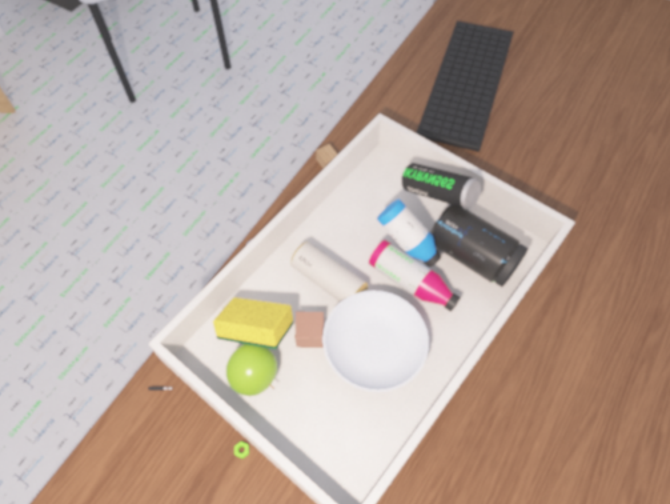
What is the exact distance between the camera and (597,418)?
90.3 centimetres

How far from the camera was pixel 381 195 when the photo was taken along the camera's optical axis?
110.2 centimetres

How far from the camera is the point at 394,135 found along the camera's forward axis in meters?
1.107

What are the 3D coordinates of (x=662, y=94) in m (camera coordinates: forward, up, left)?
(1.225, 0.327, -0.676)

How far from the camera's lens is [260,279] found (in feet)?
3.330

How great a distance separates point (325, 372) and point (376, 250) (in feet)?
0.724

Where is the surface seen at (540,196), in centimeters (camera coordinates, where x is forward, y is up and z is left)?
(110.1, 10.4, -38.2)

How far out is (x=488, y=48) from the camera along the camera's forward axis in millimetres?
1275

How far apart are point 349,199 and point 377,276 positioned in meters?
0.171

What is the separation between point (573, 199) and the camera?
1.098 metres

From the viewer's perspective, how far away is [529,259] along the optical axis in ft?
3.389

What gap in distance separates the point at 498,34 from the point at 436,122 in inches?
11.98

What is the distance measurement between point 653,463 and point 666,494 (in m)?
0.041

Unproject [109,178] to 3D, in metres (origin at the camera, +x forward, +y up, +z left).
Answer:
(1.905, 0.251, 0.767)

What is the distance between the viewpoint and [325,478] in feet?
2.809

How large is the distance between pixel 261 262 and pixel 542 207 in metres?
0.492

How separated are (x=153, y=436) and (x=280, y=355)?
0.232 meters

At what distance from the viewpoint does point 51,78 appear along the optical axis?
7.038 feet
